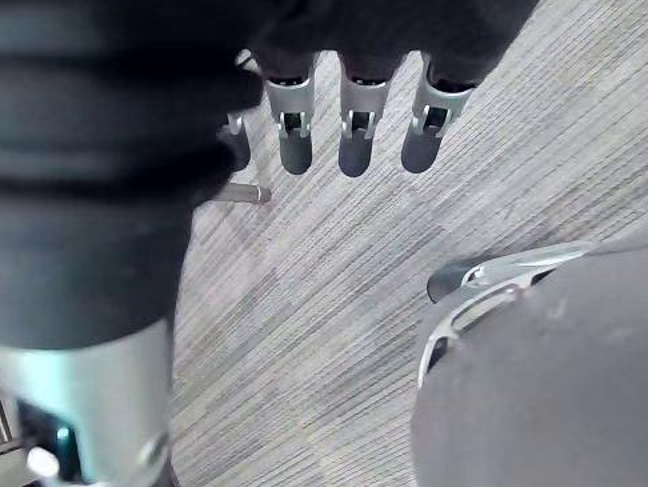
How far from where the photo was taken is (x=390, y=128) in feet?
2.102

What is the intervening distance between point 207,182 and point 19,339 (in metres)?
0.039

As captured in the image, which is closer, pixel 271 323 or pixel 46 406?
pixel 46 406

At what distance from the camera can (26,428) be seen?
6.8 centimetres

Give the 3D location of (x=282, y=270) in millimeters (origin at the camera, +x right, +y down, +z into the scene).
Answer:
(-81, 51, 764)

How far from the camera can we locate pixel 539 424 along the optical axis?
0.150 m

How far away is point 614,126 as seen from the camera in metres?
0.506

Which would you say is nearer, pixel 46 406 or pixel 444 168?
pixel 46 406

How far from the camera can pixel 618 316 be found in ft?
0.486

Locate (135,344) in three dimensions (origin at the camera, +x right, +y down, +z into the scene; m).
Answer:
(-0.033, 0.018, 0.068)

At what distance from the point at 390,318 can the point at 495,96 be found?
13.89 inches

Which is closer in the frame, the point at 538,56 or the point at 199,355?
the point at 538,56

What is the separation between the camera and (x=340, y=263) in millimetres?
700

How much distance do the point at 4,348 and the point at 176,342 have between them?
3.086 feet

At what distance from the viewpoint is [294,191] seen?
2.423 ft

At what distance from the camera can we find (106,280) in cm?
5.9

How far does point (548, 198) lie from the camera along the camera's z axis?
0.541 meters

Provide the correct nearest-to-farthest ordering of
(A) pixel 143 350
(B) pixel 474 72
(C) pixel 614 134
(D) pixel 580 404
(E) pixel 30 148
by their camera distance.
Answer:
(E) pixel 30 148 → (A) pixel 143 350 → (B) pixel 474 72 → (D) pixel 580 404 → (C) pixel 614 134

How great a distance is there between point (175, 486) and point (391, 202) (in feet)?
2.851

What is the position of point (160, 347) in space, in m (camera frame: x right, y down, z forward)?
(-0.031, 0.020, 0.073)

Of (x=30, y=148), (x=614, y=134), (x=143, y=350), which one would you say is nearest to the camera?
(x=30, y=148)

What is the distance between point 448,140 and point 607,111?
181mm

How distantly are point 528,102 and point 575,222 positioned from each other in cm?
16.4
